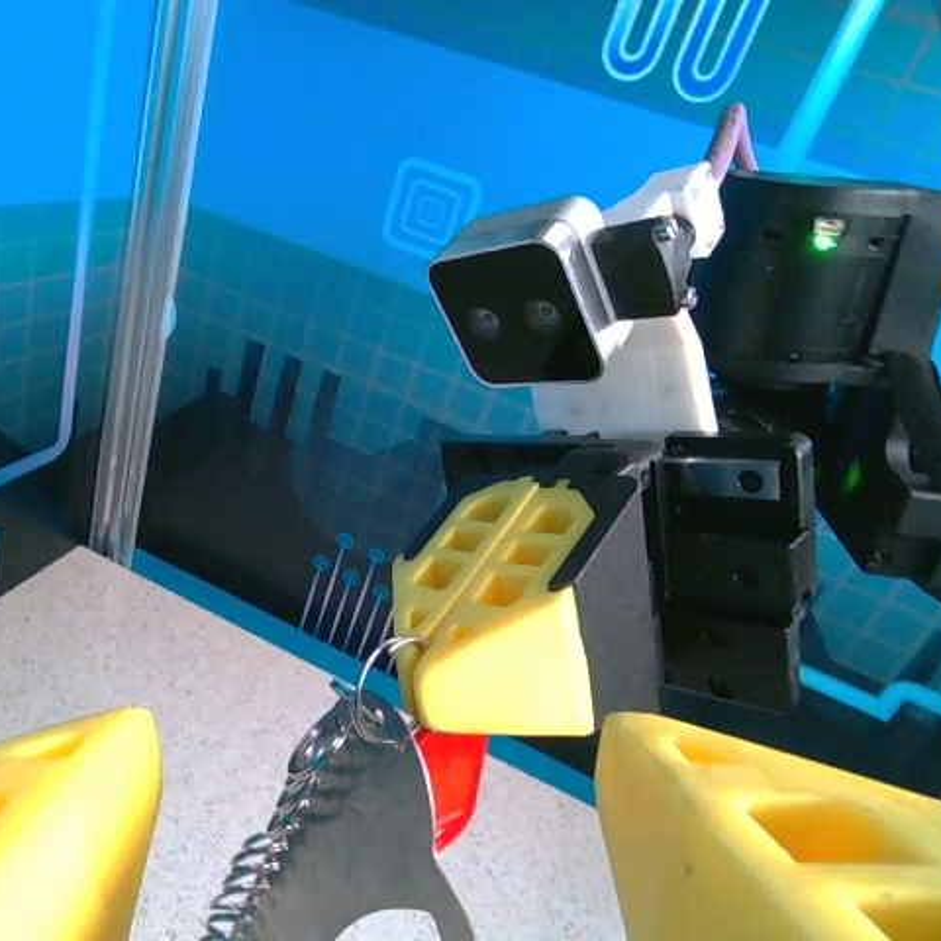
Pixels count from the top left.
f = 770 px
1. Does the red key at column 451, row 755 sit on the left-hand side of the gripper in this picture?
no
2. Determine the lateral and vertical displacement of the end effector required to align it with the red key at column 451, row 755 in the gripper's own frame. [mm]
17 mm right, 61 mm down.
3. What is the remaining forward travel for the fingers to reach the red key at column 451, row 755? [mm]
Approx. 55 mm.
